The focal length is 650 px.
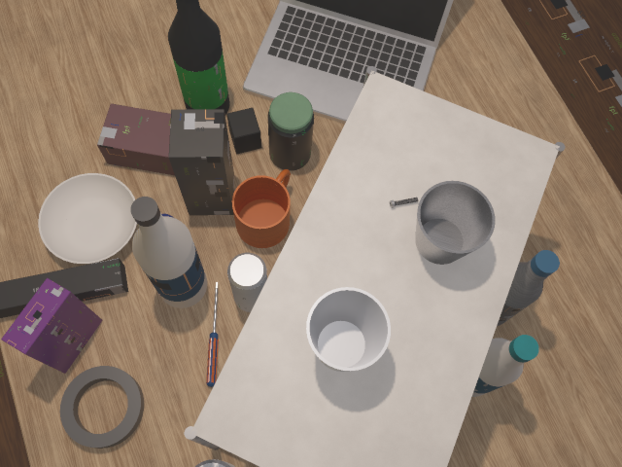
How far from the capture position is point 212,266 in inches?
40.00

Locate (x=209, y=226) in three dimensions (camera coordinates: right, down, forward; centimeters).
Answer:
(-16.3, -1.2, 103.9)

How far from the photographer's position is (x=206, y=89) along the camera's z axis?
1010 millimetres

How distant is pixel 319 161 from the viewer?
1.088m

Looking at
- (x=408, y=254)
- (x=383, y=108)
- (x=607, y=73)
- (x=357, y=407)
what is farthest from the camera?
(x=607, y=73)

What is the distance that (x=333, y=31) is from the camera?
1168 mm

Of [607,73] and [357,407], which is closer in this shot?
[357,407]

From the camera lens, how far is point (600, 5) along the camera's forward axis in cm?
211.5

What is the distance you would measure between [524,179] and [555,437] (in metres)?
0.408

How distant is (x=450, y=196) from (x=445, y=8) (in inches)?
21.06

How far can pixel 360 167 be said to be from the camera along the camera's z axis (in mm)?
784

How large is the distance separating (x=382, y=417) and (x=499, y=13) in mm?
854

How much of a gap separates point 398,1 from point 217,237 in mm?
521

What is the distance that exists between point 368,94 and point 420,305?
0.278 meters

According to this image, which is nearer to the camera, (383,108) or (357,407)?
(357,407)

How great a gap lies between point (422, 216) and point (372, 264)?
0.256ft

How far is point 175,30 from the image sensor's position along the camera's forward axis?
2.995 feet

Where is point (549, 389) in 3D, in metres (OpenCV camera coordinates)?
(0.357, 0.234, 0.970)

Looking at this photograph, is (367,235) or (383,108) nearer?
(367,235)

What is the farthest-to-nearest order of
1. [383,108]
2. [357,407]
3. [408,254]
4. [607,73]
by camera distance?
[607,73]
[383,108]
[408,254]
[357,407]

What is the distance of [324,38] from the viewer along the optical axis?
116.1 centimetres

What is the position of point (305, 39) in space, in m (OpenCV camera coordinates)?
(-0.010, -0.347, 1.159)

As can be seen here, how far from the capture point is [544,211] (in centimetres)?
107.3
